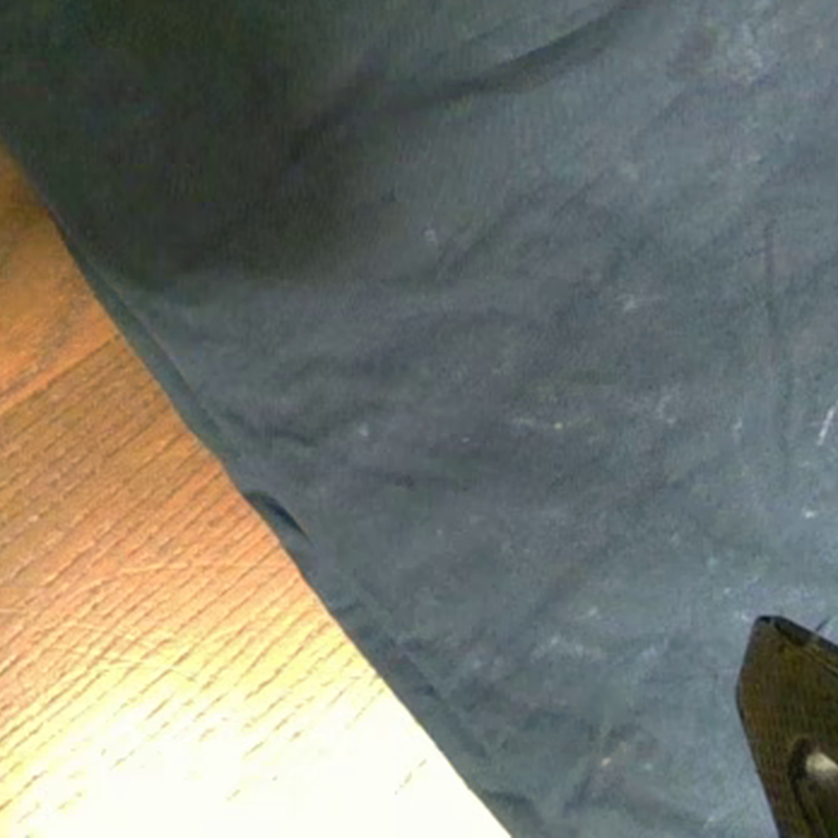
State whether the grey garment at <605, 268> appears left or right of the gripper. right
How far forward, along the gripper's axis, is the grey garment at <605, 268> from the tips of the jaws (m)? Round it. 0.13 meters
